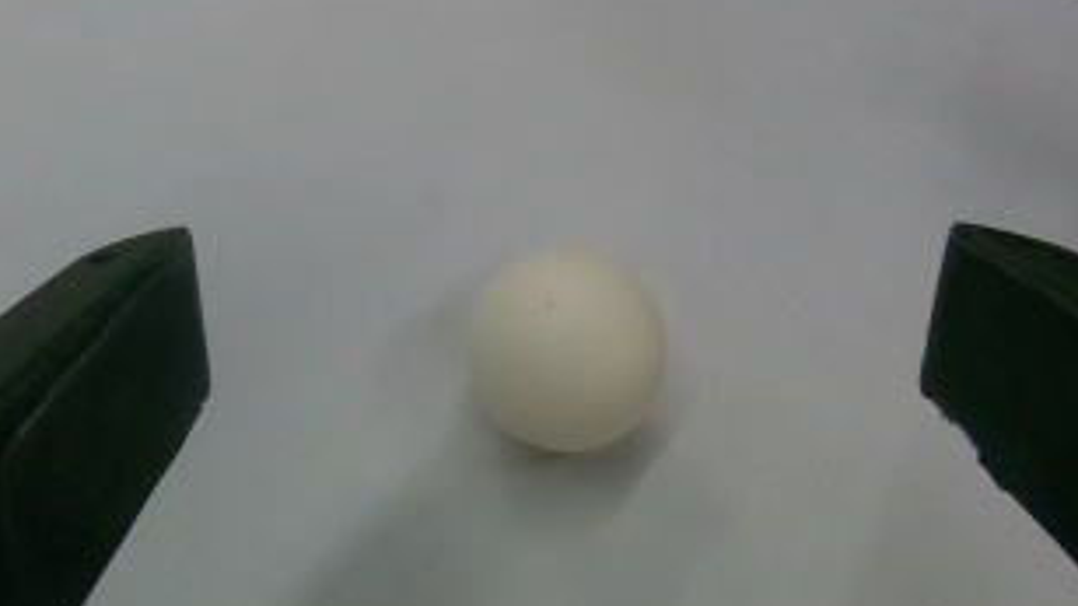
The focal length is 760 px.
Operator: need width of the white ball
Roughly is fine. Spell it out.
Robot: Four centimetres.
